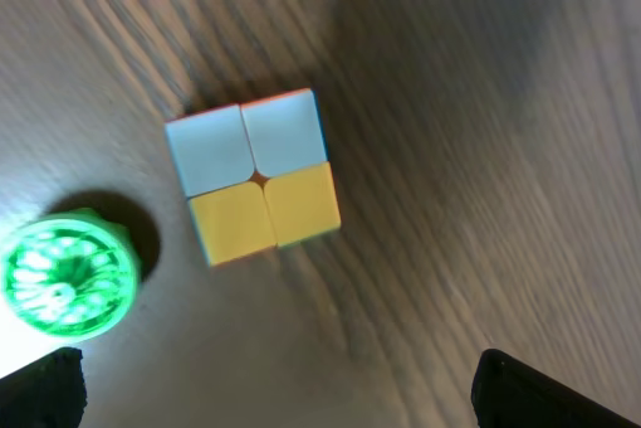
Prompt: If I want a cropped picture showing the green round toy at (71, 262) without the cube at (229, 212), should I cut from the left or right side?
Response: Right

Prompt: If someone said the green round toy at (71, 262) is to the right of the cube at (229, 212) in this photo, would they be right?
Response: No

